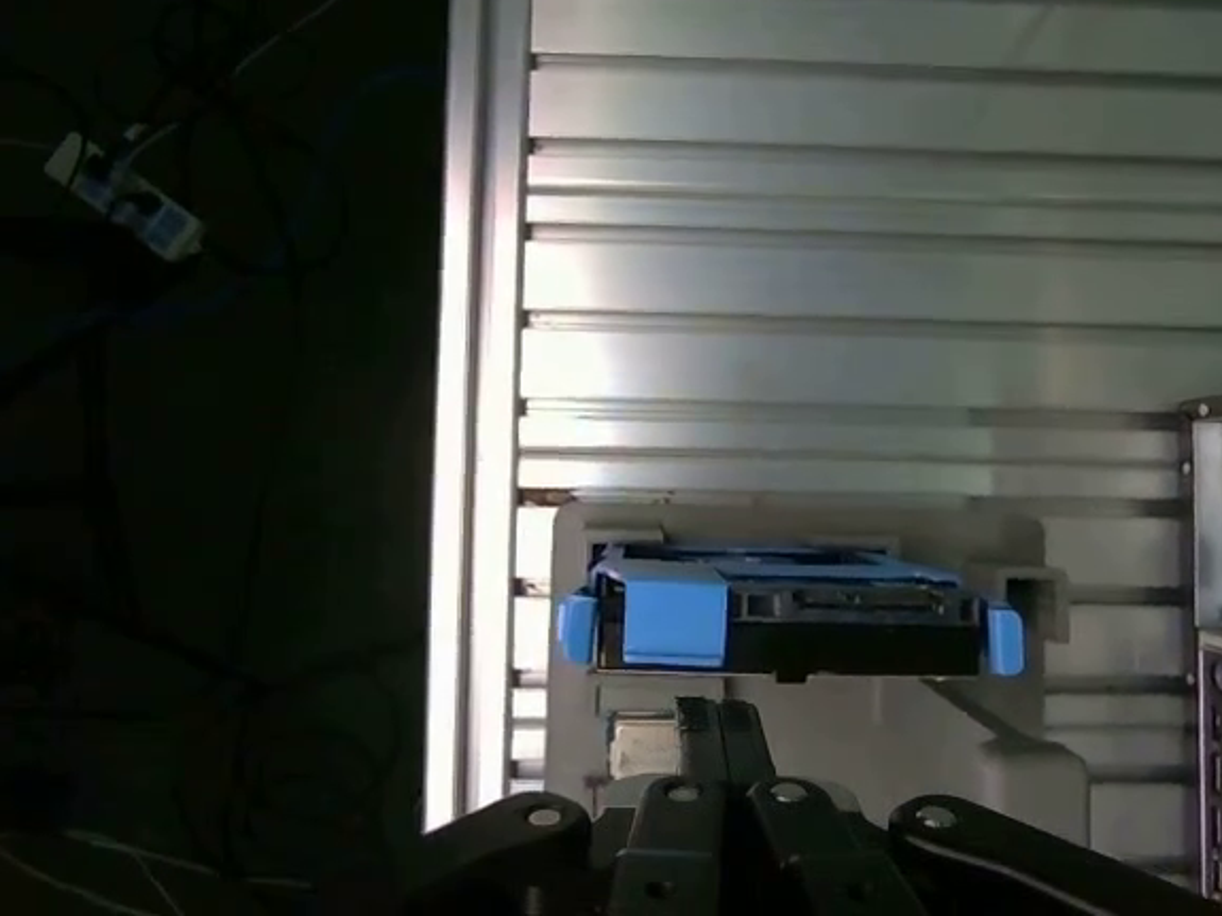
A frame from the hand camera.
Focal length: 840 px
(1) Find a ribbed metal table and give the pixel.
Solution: (874, 215)
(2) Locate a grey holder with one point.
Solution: (621, 536)
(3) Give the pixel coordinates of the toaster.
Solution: not visible
